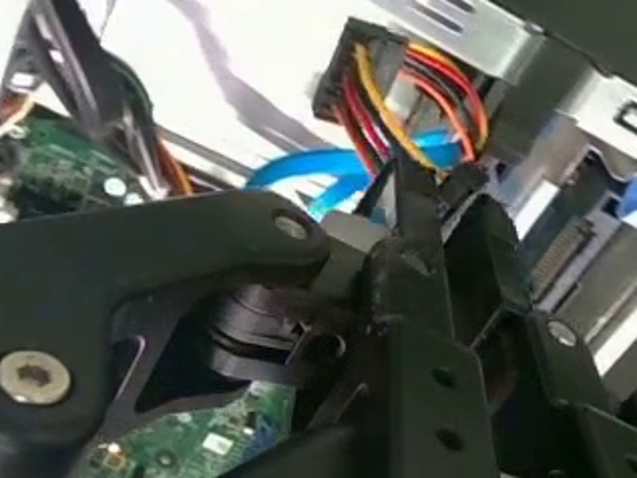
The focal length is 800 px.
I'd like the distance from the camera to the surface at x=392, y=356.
9.2 centimeters

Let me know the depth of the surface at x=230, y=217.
11.2 centimeters

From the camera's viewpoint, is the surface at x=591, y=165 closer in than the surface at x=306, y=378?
No

